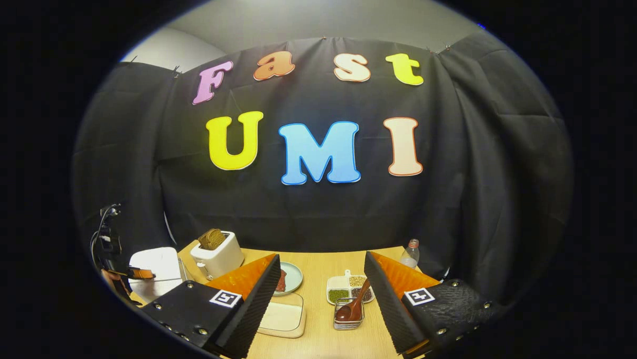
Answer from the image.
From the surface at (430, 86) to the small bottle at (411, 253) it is 981 mm.
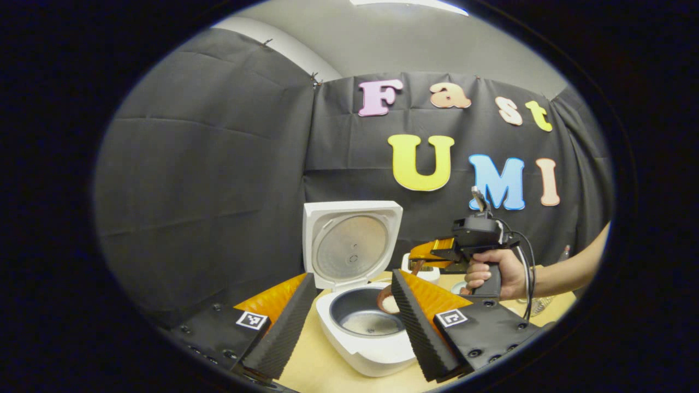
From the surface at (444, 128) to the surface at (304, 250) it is 942 mm.
